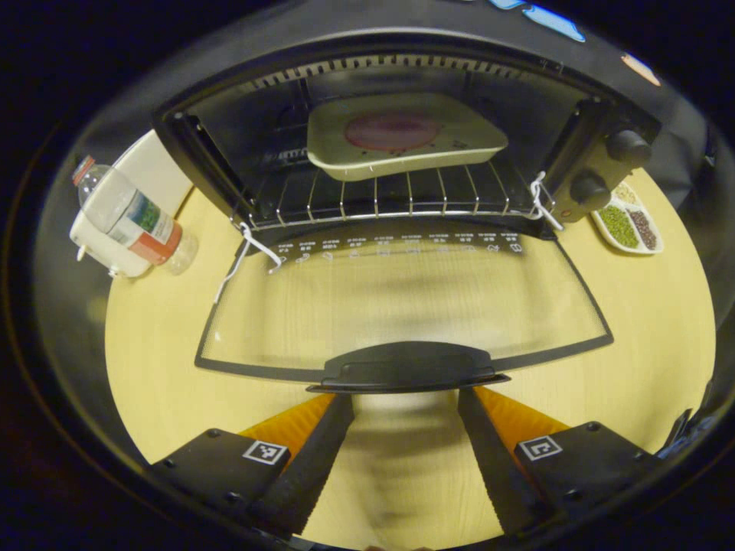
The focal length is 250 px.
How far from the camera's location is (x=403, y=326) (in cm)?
18.5

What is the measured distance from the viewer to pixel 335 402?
121mm

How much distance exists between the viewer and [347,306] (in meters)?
0.20

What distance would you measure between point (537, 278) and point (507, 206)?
8.1 centimetres

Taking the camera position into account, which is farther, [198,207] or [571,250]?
[198,207]

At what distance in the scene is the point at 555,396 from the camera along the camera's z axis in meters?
0.14

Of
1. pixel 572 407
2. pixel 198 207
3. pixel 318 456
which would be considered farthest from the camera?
pixel 198 207

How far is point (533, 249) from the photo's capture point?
19.4 centimetres

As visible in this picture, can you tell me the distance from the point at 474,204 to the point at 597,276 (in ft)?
0.54

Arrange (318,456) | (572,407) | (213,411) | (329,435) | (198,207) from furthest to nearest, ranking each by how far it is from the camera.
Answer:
(198,207)
(213,411)
(572,407)
(329,435)
(318,456)

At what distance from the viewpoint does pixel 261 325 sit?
203 mm

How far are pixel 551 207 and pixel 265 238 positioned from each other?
257mm

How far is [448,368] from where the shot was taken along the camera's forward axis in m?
0.10

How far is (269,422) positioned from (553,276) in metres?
0.25

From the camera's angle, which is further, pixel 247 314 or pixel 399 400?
pixel 247 314

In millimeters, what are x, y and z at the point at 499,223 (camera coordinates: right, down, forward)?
(109, -50, 180)

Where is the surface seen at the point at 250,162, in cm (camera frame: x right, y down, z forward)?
(-10.6, -11.1, 17.6)

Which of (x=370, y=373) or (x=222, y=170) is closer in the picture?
(x=370, y=373)

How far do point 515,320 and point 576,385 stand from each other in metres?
0.10

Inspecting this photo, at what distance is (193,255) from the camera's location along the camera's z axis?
0.25 meters

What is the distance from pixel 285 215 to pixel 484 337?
0.20 metres

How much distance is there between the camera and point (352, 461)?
142 millimetres

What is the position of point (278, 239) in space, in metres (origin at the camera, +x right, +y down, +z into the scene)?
(-0.084, -0.038, 0.217)
